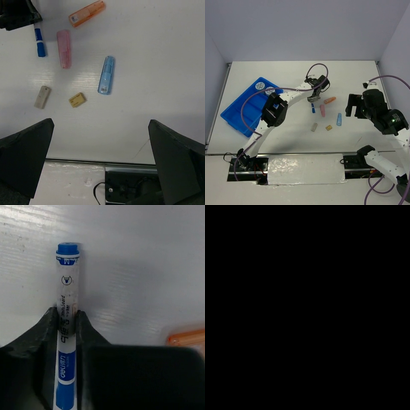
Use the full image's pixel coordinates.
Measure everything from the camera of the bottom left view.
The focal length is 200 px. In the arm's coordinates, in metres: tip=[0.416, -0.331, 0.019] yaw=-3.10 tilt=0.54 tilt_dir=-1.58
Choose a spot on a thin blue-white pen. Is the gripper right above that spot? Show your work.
Thin blue-white pen: pixel (67, 284)
Going straight down, the gripper lands at: (67, 314)
Gap right in the image ≈ 0.001 m
Gap up in the image ≈ 0.028 m
Image right, in the arm's axes = (cos(yaw), sin(yaw)) = (cos(-3.10), sin(-3.10)) = (-0.999, -0.042)
Image up, in the arm's axes = (-sin(yaw), cos(yaw)) = (0.042, -0.999)
Move = gap right · image right + gap up · image up = 0.001 · (-0.999, -0.042) + 0.028 · (0.042, -0.999) = (0.000, -0.028) m
Target = tip + move = (0.416, -0.331) + (0.000, -0.028) = (0.416, -0.359) m
Distance to move = √(0.000² + (-0.028)²) = 0.028 m
Lined up (within 0.02 m)? 0.028 ≥ 0.02, so no
